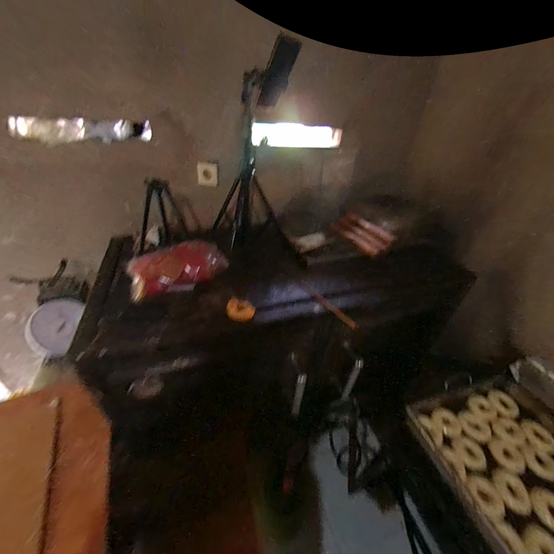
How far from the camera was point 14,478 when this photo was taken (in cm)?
61.6

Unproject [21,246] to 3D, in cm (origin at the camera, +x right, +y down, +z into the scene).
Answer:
(-99.6, -12.0, 97.7)

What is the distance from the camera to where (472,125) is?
37.57 inches

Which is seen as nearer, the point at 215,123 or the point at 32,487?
the point at 32,487

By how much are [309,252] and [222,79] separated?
69.0 cm

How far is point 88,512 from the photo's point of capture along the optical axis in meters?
0.586

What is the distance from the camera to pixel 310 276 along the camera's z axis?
0.846 meters

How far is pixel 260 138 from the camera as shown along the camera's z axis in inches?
40.31

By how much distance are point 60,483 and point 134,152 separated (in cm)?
103.4

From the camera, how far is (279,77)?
691mm

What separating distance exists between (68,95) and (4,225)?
53.7 cm

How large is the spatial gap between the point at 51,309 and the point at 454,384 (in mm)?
1466

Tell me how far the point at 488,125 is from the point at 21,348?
220.8cm

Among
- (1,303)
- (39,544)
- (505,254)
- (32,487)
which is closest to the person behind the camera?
(39,544)

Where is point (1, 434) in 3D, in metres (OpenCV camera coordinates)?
(-0.731, 0.418, 0.663)

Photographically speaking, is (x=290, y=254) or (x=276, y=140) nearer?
(x=290, y=254)

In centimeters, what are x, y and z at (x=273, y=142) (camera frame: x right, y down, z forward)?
(-1.5, -56.8, 105.8)

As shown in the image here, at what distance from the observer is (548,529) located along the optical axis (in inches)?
26.07

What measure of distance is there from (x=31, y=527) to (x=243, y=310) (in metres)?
0.666

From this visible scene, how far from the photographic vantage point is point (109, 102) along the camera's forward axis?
2.703 ft

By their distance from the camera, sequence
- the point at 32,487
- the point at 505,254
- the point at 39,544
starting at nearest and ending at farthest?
the point at 39,544 < the point at 32,487 < the point at 505,254

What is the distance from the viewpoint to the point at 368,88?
1.028 m
